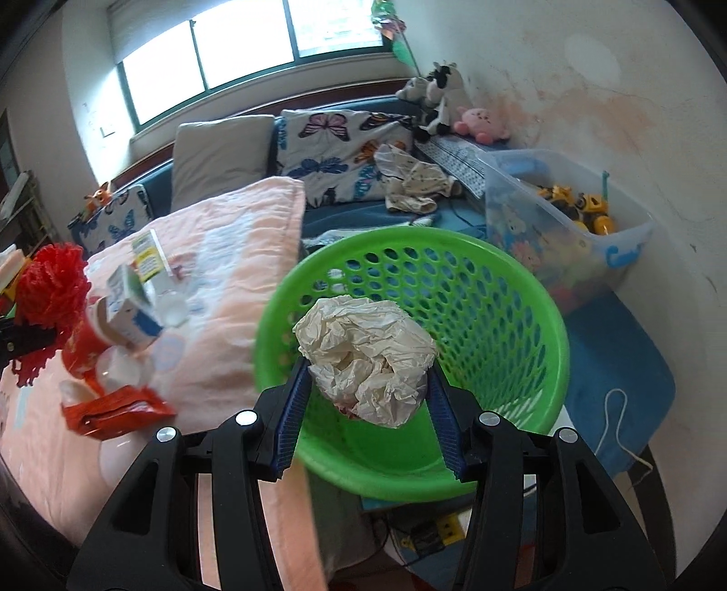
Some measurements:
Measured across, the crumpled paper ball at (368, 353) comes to 6.1cm.
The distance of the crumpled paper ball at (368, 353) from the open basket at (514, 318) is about 22.7cm.
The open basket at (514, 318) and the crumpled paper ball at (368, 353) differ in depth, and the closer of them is the crumpled paper ball.
